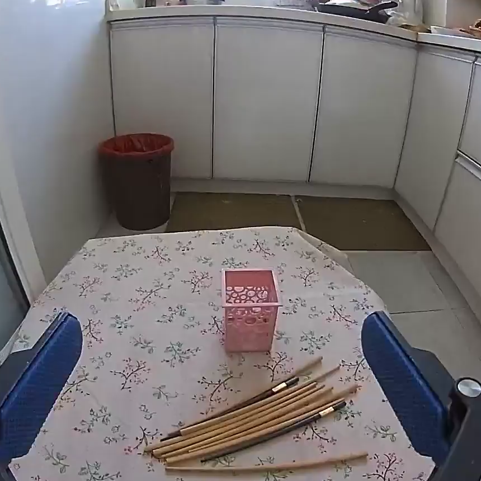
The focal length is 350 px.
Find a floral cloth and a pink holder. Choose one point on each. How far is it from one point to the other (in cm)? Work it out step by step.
Floral cloth: at (154, 366), depth ≈ 44.5 cm
Pink holder: at (259, 308), depth ≈ 42.7 cm
Difference in the image plane ≈ 16.9 cm
Depth difference = 44.5 - 42.7 = 1.8 cm
Straight-line distance = √(difference in the image plane² + depth difference²) = √(16.9² + 1.8²) = 17.0 cm
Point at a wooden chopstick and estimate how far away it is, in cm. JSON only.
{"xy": [296, 373], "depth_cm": 43.6}
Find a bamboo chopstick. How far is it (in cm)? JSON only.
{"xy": [349, 457], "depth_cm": 32.1}
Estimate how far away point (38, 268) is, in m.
0.589
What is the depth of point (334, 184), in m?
1.429
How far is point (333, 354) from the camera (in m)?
0.465
